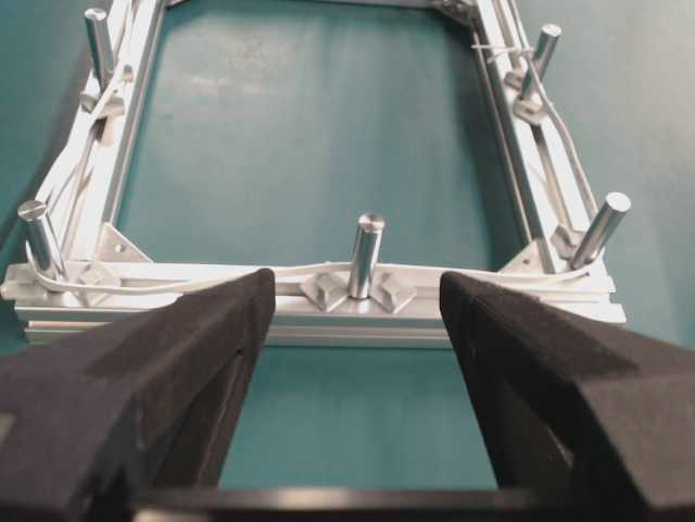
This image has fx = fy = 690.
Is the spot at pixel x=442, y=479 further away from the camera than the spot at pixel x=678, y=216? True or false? False
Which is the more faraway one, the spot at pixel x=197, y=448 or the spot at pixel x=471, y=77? The spot at pixel x=471, y=77
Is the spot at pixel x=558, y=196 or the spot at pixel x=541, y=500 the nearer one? The spot at pixel x=541, y=500
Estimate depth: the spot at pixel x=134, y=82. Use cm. 44.6 centimeters
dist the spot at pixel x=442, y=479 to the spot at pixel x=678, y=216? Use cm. 25.5 centimeters
